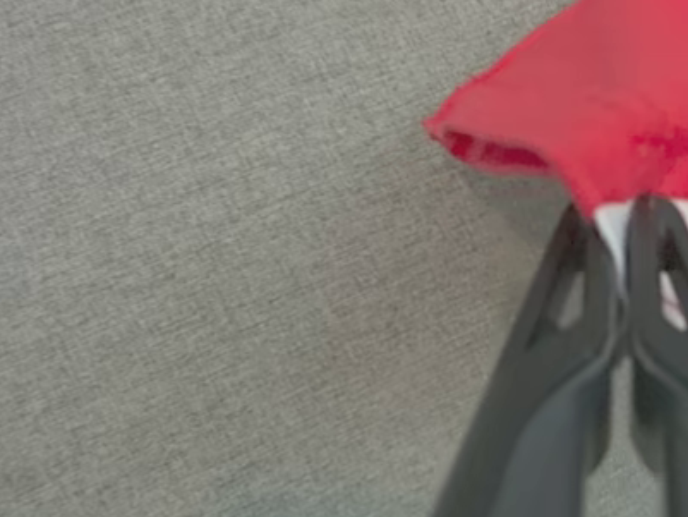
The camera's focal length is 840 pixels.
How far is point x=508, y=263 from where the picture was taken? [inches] approximately 9 inches
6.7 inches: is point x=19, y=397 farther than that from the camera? yes
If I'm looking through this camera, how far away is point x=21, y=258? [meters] approximately 0.25 meters
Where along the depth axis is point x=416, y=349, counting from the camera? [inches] approximately 10 inches
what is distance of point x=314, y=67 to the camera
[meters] approximately 0.25 meters
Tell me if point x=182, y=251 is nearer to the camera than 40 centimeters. yes
